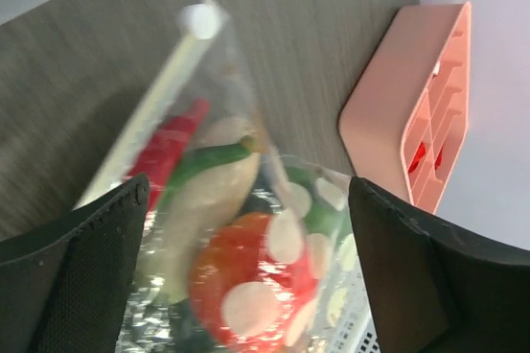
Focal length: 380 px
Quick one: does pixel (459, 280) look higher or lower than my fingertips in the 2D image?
lower
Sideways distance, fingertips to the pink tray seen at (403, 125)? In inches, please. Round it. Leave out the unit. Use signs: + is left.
-6
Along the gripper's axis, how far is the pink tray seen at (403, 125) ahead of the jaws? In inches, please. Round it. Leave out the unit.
7
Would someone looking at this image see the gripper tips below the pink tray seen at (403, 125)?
yes
